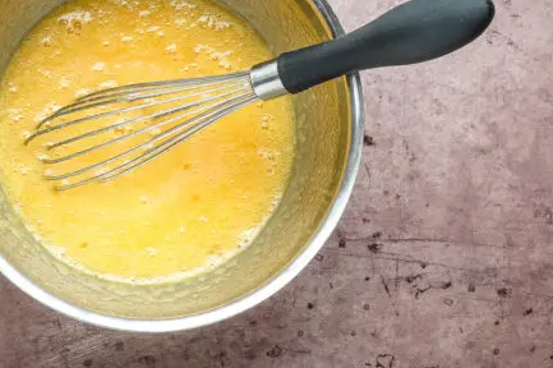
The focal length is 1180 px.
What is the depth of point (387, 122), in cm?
74.8
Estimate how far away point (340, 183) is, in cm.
62.5
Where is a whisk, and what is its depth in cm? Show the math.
Pixel: (210, 99)
Endpoints: (45, 156), (493, 7)
Span in the image = √((493 - 45)² + (156 - 7)²) = 472 px
Actual span ≈ 26.9 cm
Depth = focal length · actual span / span in the image = 1180 · 26.9 / 472 = 67.2 cm
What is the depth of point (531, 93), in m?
0.758
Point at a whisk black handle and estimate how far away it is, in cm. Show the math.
Pixel: (392, 40)
Endpoints: (280, 76), (492, 7)
Span in the image = √((492 - 280)² + (76 - 7)²) = 223 px
Actual span ≈ 10.8 cm
Depth = focal length · actual span / span in the image = 1180 · 10.8 / 223 = 57.1 cm
